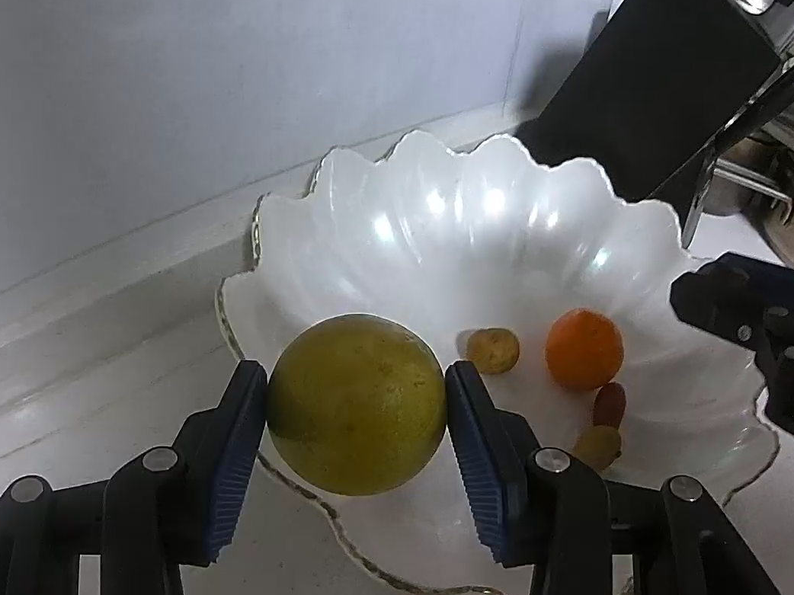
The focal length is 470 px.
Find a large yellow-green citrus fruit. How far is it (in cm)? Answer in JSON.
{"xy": [357, 405], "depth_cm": 9.5}
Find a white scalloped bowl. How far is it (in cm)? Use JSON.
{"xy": [437, 222], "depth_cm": 29.7}
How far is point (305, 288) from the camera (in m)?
0.238
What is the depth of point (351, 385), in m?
0.097
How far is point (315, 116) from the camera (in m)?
0.265
